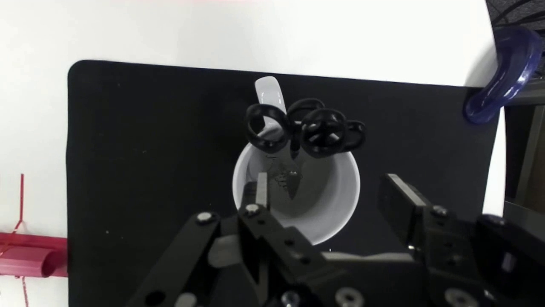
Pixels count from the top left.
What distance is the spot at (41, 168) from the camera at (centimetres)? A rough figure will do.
30cm
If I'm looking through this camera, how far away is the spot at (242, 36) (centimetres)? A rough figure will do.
28cm
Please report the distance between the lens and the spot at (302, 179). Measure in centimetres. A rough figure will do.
29cm
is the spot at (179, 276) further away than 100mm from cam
nope
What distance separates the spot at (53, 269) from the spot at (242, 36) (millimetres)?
307mm
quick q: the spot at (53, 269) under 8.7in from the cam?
nope
